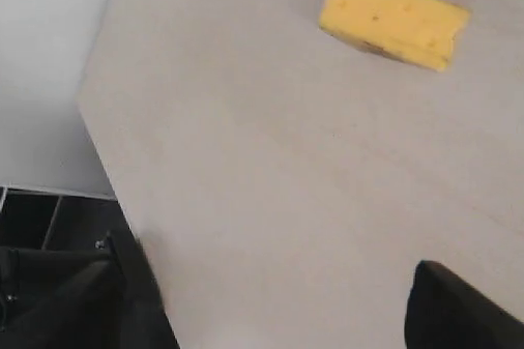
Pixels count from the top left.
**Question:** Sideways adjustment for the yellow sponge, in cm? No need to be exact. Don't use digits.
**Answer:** Right by seven centimetres.

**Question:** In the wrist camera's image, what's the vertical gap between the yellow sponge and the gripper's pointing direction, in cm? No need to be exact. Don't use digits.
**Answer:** Up by five centimetres.

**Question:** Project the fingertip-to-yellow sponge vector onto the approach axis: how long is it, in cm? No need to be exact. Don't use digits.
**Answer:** Seventeen centimetres.

